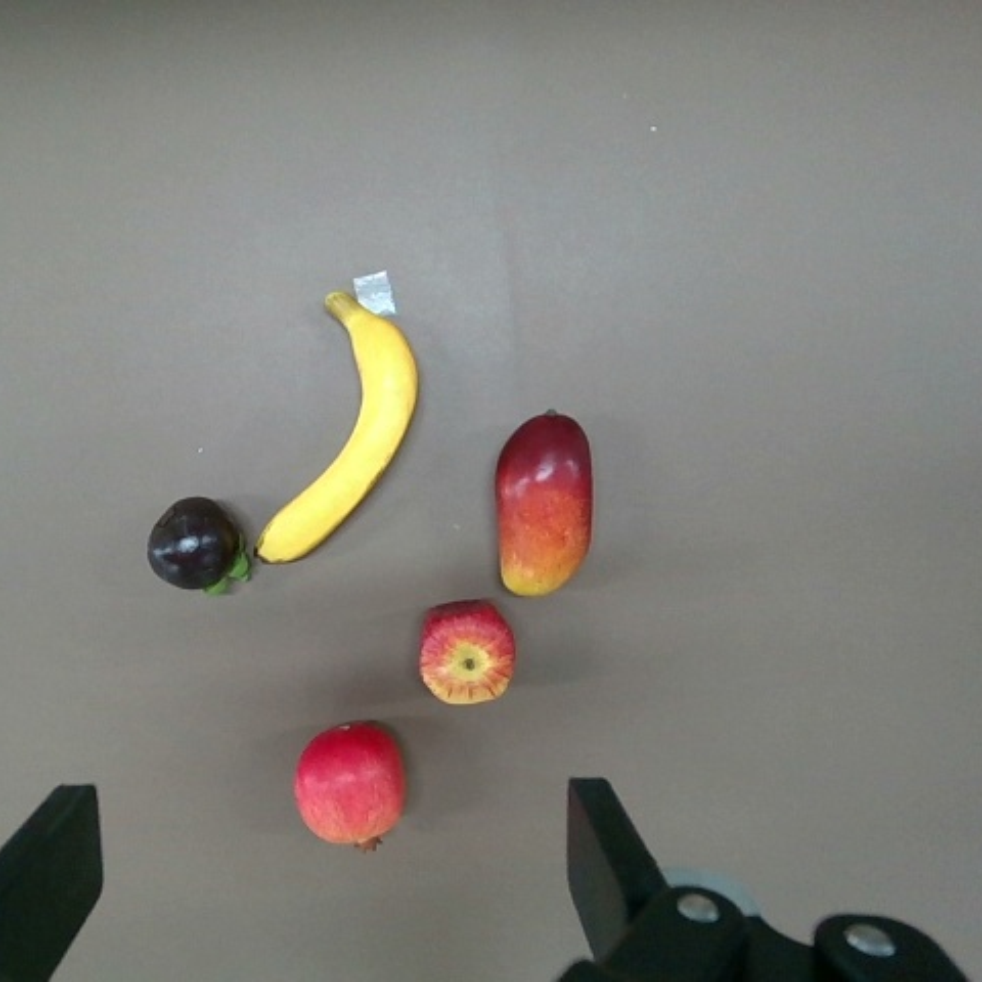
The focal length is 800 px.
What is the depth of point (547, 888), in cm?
58.9
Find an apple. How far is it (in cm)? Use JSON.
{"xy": [469, 651], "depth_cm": 51.2}
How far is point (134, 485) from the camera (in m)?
0.568
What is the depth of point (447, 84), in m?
0.523
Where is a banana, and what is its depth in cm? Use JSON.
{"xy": [361, 434], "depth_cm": 52.2}
